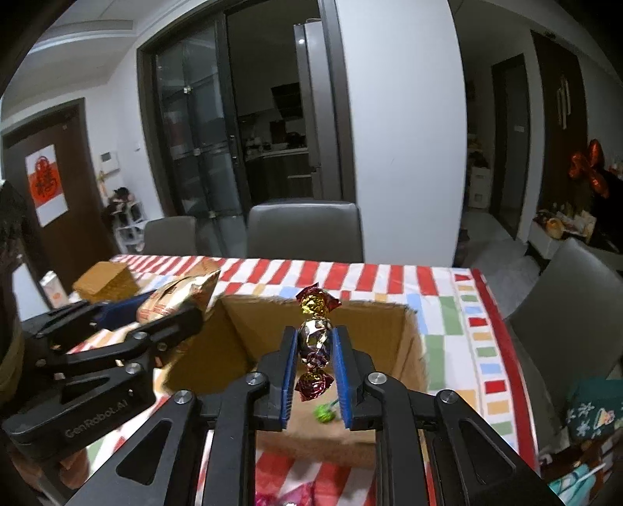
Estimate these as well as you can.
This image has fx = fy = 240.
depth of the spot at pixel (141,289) 59.7 cm from the camera.
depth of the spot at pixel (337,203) 68.9 cm from the camera.
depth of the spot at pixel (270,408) 6.5 cm from the camera.
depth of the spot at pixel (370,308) 24.7 cm from the camera.
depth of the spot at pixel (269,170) 328.1 cm from the camera.
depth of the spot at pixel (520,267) 158.6 cm from the camera.
